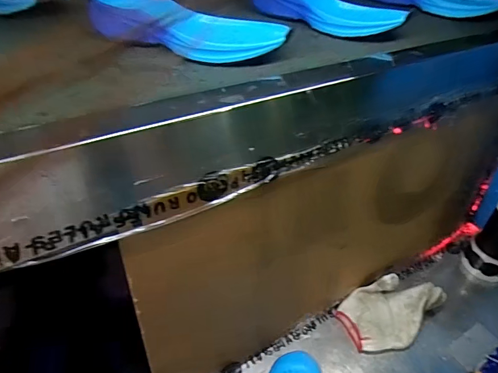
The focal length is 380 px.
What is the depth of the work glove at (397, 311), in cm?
62.9
